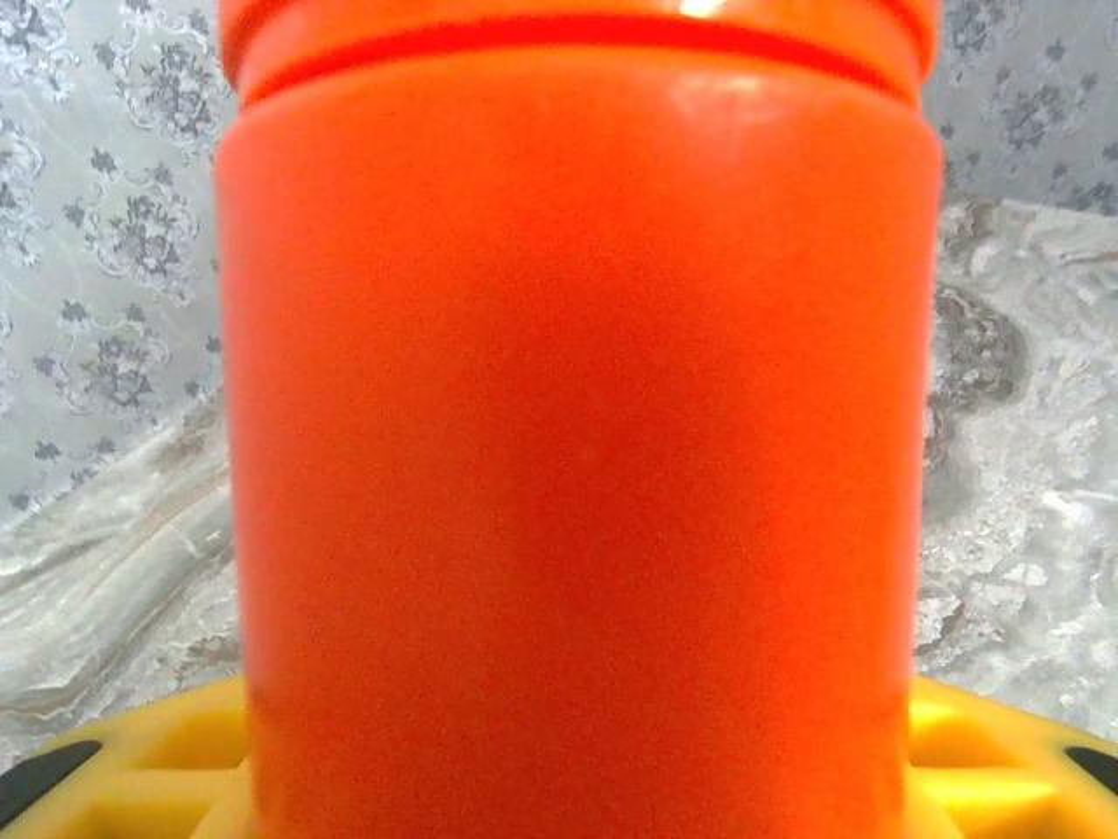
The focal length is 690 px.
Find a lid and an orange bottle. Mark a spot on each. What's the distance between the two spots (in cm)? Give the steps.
Lid: at (276, 42), depth ≈ 5.0 cm
Orange bottle: at (577, 266), depth ≈ 4.4 cm
Gap across the image ≈ 2.8 cm
Depth gap = 5.0 - 4.4 = 0.6 cm
Distance = sqrt(gap across the image^2 + depth gap^2) = sqrt(2.8^2 + 0.6^2) = 2.9 cm
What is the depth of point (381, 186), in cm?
4.5
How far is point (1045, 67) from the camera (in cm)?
49.8
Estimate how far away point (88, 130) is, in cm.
36.9
